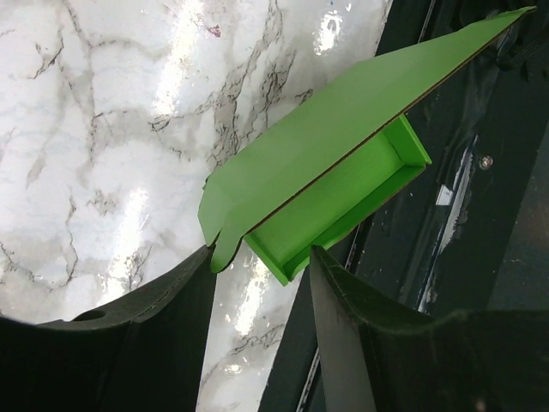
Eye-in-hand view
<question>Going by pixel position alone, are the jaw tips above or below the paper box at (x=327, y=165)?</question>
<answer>Below</answer>
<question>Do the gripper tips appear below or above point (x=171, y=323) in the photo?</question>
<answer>Above</answer>
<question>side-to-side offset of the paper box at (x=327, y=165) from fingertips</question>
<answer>Right by 2.4 cm</answer>
